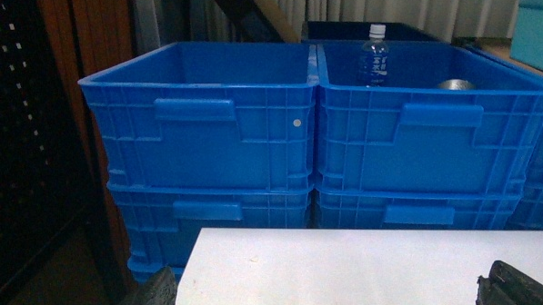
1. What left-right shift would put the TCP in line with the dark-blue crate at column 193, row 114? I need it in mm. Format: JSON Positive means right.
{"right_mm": -141}
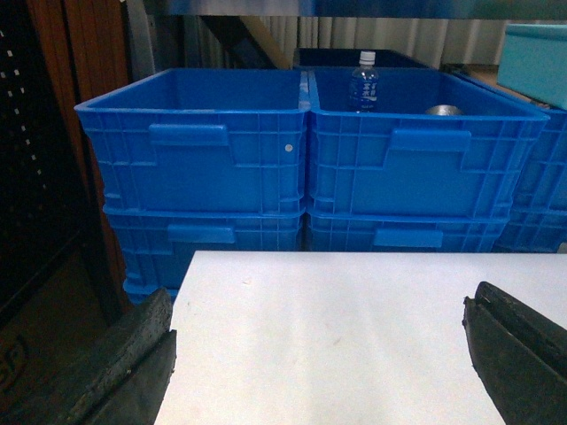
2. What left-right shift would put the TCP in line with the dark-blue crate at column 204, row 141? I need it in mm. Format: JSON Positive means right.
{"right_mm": -119}
